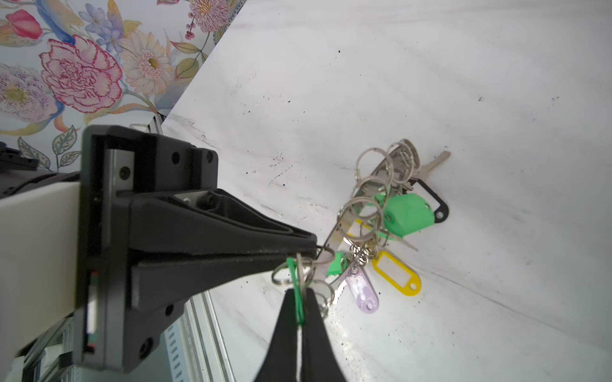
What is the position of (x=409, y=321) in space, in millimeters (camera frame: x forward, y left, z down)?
(202, -106, 125)

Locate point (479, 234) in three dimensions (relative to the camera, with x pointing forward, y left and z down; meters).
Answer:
(0.190, -0.162, 0.045)

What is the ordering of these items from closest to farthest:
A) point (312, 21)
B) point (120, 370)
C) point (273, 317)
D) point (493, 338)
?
point (120, 370), point (493, 338), point (273, 317), point (312, 21)

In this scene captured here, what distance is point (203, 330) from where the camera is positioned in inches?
13.09

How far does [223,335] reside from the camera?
310 mm

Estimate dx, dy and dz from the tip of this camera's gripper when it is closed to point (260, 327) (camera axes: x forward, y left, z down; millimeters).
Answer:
(189, 49, 131)

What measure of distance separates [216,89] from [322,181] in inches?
12.86

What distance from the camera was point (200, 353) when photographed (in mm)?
325

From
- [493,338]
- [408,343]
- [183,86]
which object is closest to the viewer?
[493,338]

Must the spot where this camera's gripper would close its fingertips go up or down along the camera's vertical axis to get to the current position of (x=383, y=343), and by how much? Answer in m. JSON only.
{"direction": "down", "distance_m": 0.099}

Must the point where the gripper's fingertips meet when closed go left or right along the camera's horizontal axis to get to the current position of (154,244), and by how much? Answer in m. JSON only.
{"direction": "left", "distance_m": 0.059}

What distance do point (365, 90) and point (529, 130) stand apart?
0.162m

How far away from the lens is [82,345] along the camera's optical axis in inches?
3.59

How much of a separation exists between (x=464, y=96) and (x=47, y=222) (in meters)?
0.313

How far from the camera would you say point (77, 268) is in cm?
9.1

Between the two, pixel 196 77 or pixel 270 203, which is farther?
pixel 196 77

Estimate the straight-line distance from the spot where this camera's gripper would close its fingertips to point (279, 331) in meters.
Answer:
0.026

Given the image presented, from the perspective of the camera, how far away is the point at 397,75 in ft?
0.851

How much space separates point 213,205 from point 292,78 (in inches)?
11.02

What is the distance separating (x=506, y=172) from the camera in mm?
189

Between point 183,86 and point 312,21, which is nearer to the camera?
point 312,21

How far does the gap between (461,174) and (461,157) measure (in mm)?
16

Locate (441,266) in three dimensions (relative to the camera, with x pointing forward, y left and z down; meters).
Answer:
(0.199, -0.134, 0.075)

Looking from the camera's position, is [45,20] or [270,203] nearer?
[270,203]

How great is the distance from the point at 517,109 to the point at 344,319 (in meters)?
0.255

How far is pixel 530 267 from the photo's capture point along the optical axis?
0.557 feet

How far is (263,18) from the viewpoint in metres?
0.426
